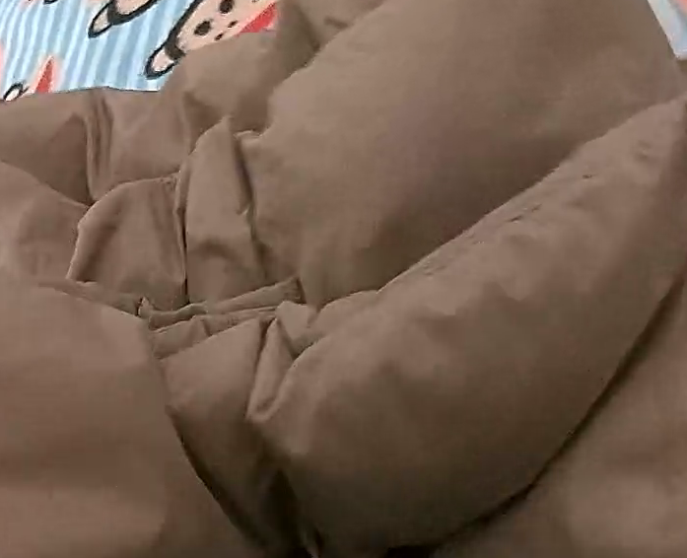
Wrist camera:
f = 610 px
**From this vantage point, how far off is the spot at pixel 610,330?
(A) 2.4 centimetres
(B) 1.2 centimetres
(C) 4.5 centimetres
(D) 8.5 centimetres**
D

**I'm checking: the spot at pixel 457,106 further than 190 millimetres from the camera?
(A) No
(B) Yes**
A

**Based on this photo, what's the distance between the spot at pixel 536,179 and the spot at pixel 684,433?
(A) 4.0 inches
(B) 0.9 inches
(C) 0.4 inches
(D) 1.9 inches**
D

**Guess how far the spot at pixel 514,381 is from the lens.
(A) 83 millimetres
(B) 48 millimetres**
A

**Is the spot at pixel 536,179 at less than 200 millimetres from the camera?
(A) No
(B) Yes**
B

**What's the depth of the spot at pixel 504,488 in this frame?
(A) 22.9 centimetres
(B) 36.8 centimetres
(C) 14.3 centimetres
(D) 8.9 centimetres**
D

